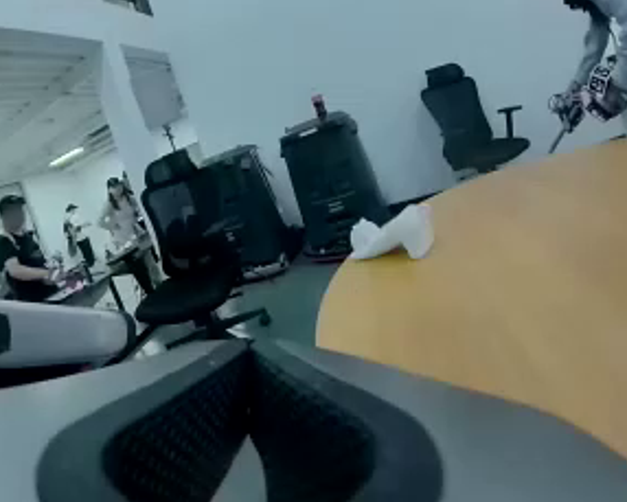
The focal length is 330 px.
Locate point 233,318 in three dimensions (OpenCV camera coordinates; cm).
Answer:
(-44.8, 39.7, 188.0)

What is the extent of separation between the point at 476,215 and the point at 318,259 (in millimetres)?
1937

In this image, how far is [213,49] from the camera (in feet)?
8.653

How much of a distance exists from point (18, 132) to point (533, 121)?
19.262 ft

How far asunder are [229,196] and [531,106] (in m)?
2.655

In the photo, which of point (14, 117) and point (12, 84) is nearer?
point (12, 84)

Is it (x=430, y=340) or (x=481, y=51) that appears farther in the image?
(x=481, y=51)

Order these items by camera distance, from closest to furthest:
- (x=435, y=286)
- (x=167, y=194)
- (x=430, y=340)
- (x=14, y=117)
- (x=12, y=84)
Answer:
(x=430, y=340) < (x=435, y=286) < (x=167, y=194) < (x=12, y=84) < (x=14, y=117)

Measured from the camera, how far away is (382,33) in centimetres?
240.1

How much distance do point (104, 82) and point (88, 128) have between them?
2193 millimetres

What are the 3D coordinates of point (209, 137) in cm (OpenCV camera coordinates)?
(-100.3, -109.5, 296.6)

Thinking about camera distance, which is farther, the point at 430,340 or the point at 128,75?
the point at 128,75

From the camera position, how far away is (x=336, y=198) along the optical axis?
7.713 ft

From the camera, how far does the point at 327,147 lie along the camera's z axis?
7.359 feet

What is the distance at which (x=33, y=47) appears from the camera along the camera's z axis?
5.297ft

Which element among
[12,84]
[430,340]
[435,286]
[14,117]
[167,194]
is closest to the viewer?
[430,340]

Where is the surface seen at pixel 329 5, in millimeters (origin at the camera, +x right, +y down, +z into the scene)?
(208, -2065, 2357)

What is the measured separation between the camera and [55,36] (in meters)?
1.639

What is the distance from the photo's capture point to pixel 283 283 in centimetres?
241.8

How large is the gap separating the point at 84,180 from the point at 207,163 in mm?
3059

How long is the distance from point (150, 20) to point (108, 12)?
58.0cm

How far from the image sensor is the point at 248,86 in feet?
8.934

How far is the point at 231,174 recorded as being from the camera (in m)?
2.462
